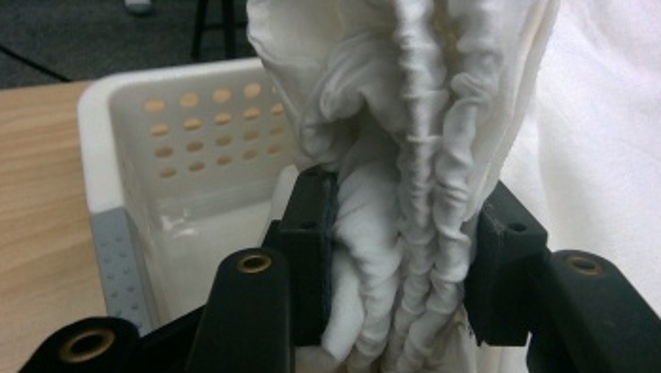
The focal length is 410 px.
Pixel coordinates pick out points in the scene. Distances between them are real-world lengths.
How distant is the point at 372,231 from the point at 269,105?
0.471ft

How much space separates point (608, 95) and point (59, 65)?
4.278 feet

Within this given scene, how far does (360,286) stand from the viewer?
0.285 ft

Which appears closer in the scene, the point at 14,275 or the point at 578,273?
the point at 578,273

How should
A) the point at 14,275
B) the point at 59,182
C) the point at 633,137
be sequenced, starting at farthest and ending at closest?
the point at 59,182 → the point at 14,275 → the point at 633,137

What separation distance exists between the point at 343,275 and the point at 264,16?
0.207 ft

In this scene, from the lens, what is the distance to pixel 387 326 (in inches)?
3.42

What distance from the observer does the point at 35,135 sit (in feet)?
0.821

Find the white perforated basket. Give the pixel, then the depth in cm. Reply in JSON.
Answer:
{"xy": [173, 129], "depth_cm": 20.3}

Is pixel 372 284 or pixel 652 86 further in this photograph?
pixel 652 86

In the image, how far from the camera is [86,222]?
224mm

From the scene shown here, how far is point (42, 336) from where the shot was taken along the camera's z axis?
0.621 feet

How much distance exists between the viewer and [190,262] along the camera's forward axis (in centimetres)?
22.1

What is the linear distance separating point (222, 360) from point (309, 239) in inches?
1.16

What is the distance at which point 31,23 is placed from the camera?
1189mm

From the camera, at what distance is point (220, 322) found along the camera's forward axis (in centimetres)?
5.9

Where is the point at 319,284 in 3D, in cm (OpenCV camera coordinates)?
(-0.2, 1.9, 8.0)

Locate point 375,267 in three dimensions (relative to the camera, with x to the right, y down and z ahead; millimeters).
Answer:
(10, 17, 86)
